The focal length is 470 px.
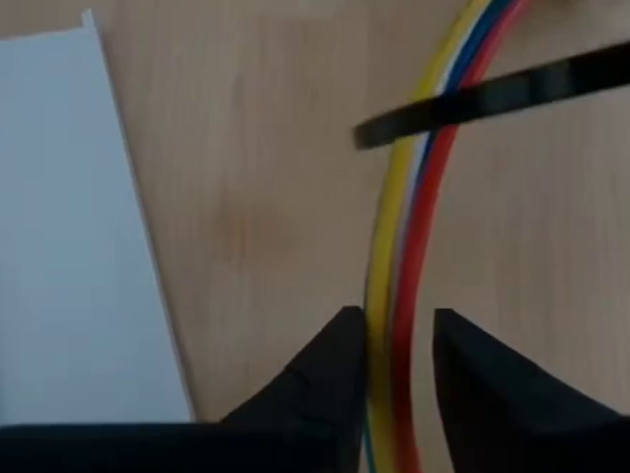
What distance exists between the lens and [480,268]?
145 mm

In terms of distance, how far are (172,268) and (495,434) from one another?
4.01 inches

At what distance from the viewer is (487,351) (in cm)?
7.7

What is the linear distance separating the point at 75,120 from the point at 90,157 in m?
0.014

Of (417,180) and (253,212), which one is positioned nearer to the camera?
(417,180)

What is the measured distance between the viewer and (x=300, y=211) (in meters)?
0.147

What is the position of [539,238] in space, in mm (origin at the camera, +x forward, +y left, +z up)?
(150, -74, -1)

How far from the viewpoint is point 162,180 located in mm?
147

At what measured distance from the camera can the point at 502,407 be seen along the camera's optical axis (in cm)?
6.2

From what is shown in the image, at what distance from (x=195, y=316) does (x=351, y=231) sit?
52mm

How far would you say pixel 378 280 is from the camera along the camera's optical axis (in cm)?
10.0

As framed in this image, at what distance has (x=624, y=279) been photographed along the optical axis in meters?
0.147

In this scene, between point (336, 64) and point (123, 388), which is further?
point (336, 64)

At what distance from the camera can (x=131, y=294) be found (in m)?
0.136

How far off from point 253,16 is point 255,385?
0.124 metres

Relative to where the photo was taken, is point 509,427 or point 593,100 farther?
point 593,100

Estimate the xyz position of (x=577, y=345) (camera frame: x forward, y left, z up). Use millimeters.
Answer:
(140, -82, -34)

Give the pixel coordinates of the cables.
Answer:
(410, 245)
